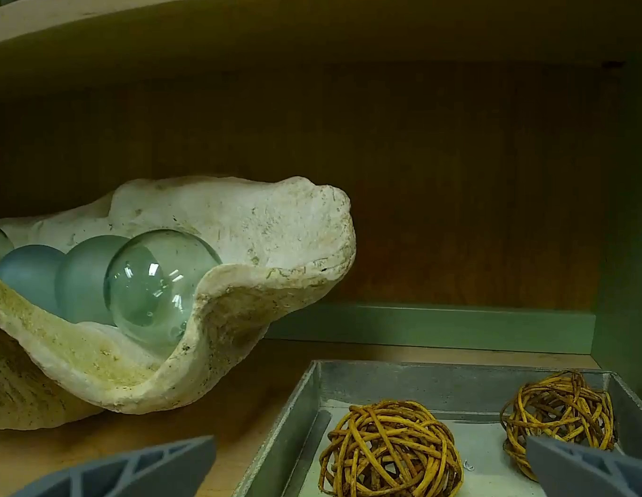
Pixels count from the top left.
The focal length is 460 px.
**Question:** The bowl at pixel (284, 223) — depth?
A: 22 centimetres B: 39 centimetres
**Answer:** B

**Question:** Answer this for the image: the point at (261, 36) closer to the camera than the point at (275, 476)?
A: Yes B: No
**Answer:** B

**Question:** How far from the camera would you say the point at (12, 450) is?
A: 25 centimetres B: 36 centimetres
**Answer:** B

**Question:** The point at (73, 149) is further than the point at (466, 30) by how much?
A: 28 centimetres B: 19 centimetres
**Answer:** A

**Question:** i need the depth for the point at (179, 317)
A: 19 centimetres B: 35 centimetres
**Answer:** B

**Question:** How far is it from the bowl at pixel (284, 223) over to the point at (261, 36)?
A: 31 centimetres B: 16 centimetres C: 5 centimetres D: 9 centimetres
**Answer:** B

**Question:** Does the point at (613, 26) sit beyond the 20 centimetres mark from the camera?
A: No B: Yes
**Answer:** B

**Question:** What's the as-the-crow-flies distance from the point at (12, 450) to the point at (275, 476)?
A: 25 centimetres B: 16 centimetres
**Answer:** A

